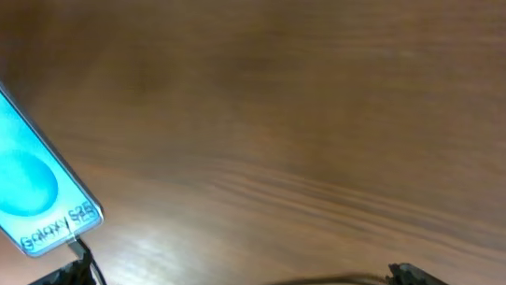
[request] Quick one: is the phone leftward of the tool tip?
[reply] Yes
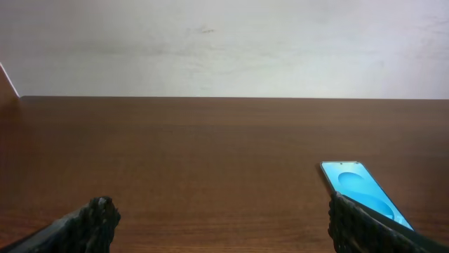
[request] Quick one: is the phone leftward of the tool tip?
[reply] No
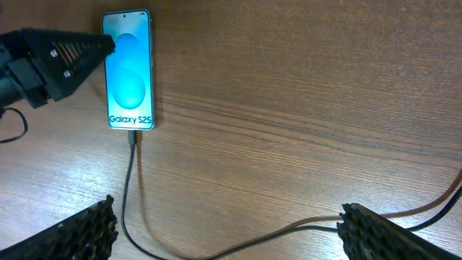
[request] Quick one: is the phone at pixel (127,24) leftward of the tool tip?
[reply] Yes
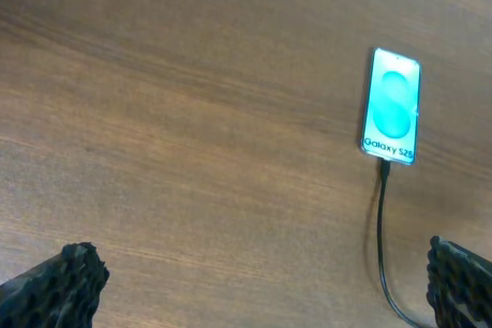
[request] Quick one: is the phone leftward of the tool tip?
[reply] No
